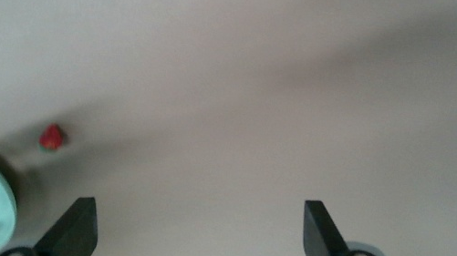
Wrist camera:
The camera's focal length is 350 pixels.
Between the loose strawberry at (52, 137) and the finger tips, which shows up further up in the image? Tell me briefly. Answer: The loose strawberry at (52, 137) is further up in the image.
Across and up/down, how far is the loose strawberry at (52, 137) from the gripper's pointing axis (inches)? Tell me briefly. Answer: It's 9.2 inches to the left and 2.5 inches down.
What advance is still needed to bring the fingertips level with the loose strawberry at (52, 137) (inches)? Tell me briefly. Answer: Approximately 13.1 inches.
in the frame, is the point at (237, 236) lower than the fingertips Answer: Yes.
